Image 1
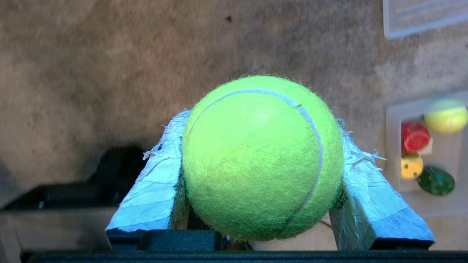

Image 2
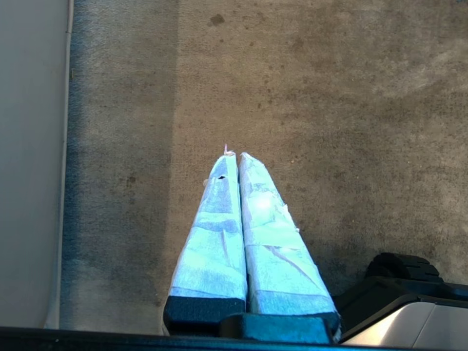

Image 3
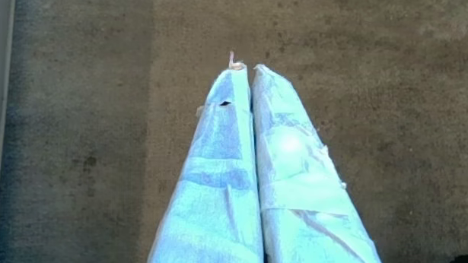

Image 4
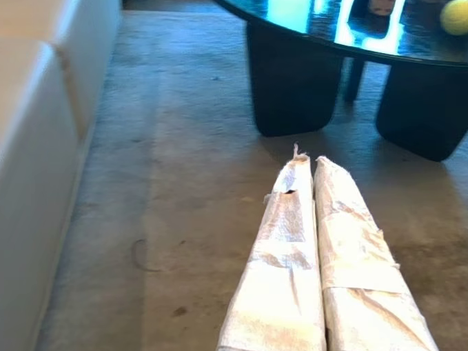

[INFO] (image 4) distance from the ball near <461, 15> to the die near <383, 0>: 15.6 centimetres.
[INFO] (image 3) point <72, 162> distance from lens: 63.3 centimetres.
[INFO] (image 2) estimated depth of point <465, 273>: 63.9 centimetres.
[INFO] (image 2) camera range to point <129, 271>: 57.9 centimetres.
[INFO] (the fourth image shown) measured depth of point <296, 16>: 88.7 centimetres.
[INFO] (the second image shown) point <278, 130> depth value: 59.8 centimetres.
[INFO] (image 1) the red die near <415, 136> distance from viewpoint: 48.8 centimetres.
